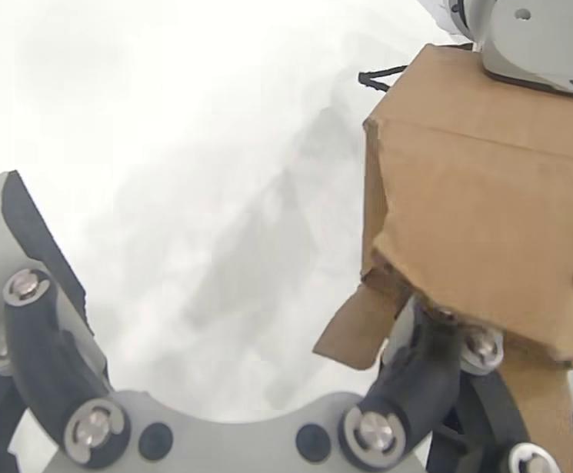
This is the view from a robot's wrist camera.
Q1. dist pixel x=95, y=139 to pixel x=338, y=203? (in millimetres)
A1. 200

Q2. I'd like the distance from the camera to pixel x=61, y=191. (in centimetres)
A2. 19.5

